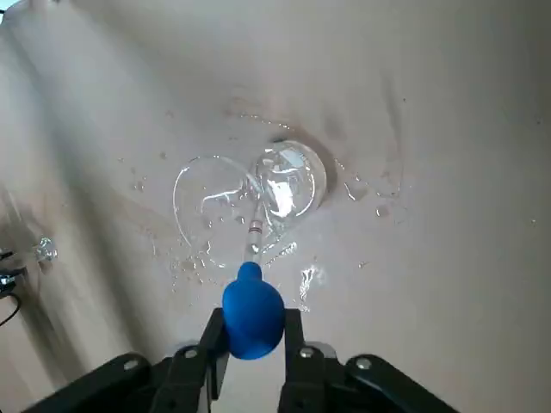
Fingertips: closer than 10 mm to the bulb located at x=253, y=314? no
